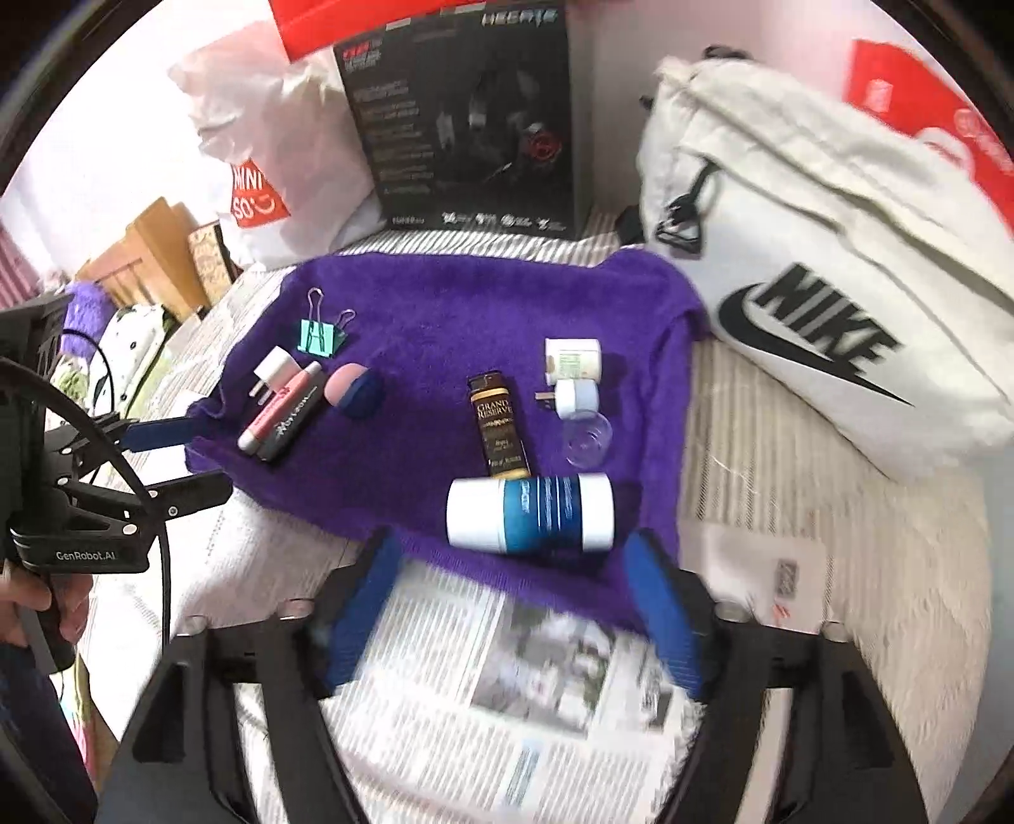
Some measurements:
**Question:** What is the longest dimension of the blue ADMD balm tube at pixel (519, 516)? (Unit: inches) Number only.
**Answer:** 2.9

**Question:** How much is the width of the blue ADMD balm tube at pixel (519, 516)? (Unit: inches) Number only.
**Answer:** 1.4

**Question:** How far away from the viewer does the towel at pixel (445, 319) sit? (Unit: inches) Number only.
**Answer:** 11.3

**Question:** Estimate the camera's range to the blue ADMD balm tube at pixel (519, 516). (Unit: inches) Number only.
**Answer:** 6.7

